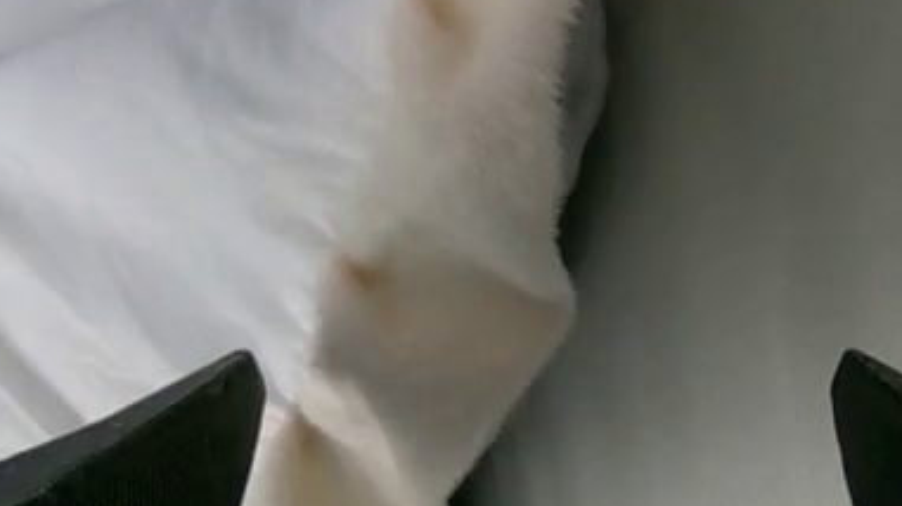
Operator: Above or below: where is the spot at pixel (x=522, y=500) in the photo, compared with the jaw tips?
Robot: In the photo, the spot at pixel (x=522, y=500) is below the jaw tips.
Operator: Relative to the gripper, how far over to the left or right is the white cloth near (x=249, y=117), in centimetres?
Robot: Something like 6.2 cm to the left.
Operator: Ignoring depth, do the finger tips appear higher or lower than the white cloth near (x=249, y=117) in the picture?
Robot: The finger tips are lower in the picture.
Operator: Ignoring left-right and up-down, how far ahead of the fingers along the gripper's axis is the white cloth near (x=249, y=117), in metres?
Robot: Roughly 0.064 m ahead of the tips.
